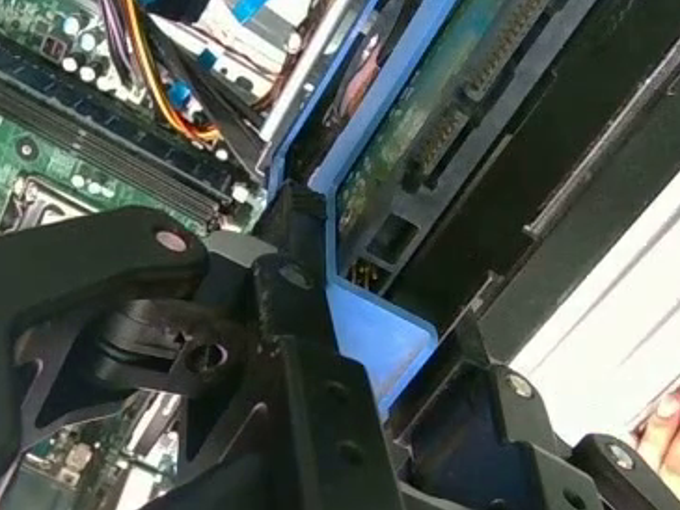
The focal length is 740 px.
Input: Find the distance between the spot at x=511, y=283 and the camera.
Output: Around 22.6 cm.
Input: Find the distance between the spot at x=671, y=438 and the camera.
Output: Around 44.4 cm.
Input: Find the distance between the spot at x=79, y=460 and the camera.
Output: Around 43.6 cm.
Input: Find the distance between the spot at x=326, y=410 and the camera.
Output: Around 8.7 cm.
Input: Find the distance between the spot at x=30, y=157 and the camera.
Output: Around 38.1 cm.
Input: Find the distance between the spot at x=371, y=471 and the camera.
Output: Around 8.1 cm.
